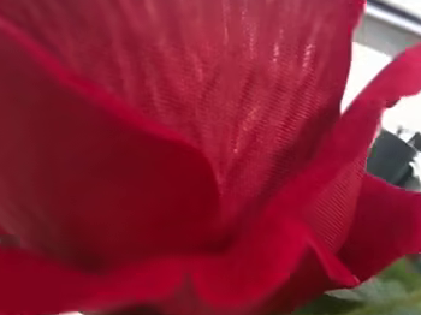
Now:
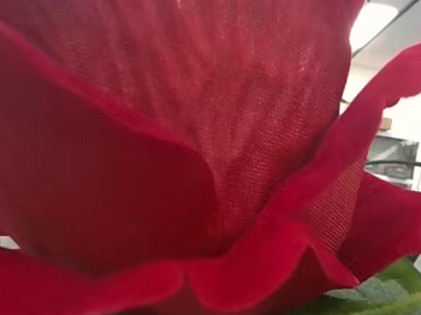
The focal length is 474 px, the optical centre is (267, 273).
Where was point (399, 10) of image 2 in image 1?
out of view
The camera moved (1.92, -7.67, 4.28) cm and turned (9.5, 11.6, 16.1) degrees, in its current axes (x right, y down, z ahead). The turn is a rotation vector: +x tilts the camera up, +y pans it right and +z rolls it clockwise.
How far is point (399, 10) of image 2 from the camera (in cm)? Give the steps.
Same point in image 1: out of view, so can't triangulate
Depth by eye ≈ 375.3 cm
